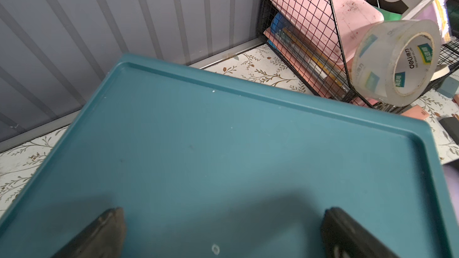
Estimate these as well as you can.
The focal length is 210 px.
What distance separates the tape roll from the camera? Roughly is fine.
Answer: approximately 26 centimeters
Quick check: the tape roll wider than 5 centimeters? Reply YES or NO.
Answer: YES
